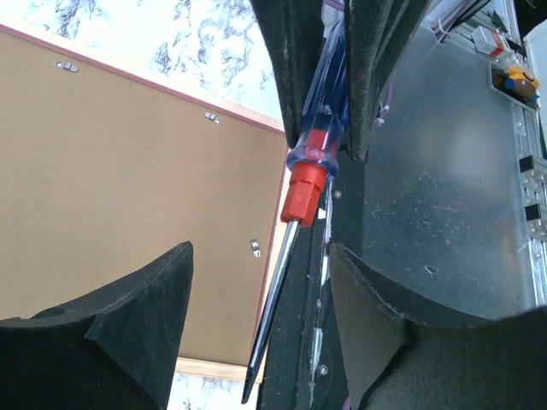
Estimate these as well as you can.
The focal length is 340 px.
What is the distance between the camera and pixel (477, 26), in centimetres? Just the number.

78.7

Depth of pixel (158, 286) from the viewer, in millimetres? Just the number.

102

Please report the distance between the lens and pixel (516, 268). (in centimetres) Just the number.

60.8

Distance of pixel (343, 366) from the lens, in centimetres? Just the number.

42.7

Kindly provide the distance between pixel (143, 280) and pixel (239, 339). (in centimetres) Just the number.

30.8

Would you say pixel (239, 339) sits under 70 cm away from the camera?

Yes

